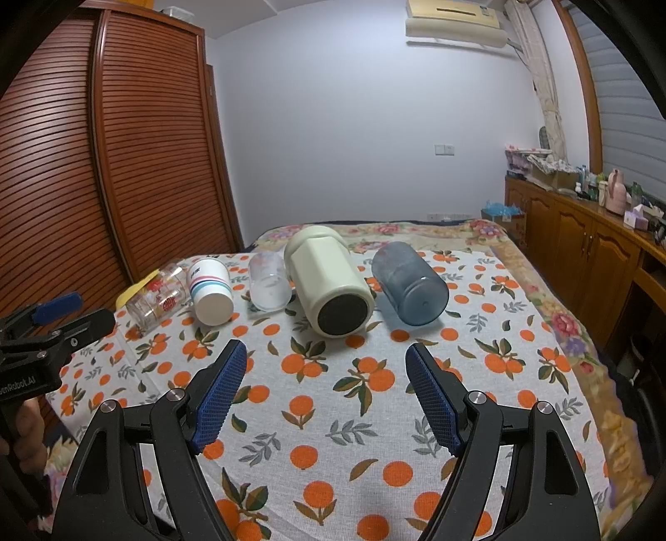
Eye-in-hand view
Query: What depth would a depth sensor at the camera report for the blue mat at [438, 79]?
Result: I'd need a view that shows the blue mat, and this one doesn't.
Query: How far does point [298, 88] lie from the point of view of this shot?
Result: 176.3cm
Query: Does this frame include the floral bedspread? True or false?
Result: true
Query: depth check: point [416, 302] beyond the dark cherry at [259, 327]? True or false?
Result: No dark cherry in view, so I can't say.
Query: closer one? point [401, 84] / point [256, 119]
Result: point [401, 84]
